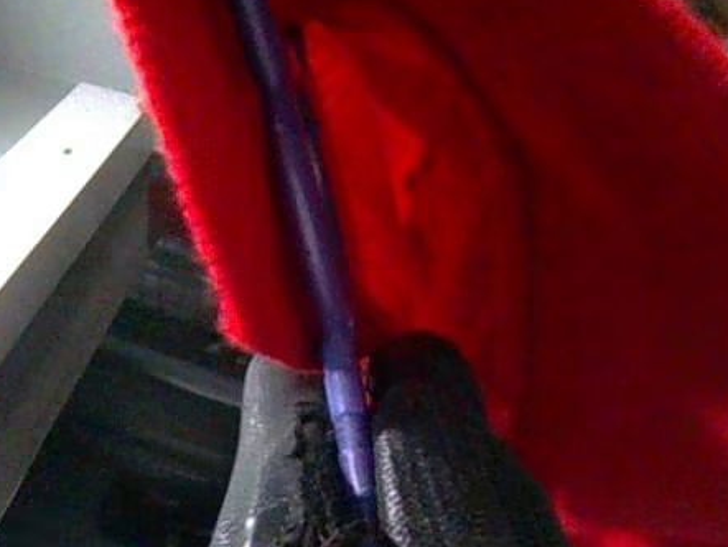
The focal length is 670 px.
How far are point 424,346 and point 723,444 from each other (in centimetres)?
4.8

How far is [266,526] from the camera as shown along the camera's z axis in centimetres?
6.0

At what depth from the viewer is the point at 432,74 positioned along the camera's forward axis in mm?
99

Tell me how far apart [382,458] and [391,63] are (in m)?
0.06

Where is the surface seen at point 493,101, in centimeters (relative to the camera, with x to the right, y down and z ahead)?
(1.9, -2.5, 10.1)

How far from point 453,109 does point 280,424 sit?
5.8 cm

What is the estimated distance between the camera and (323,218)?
0.07 meters

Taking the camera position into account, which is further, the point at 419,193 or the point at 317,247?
the point at 419,193

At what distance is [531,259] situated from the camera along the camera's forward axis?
0.11 meters

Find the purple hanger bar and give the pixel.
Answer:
(315, 239)

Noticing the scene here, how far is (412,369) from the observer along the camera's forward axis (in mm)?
73

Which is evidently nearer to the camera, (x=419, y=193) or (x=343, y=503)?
(x=343, y=503)

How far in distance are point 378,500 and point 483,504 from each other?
0.034ft

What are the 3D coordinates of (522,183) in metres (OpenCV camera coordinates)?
(0.025, -0.014, 0.107)

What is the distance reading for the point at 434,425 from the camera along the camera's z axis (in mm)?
68

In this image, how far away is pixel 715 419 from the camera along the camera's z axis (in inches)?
3.65

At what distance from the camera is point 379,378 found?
0.07 m
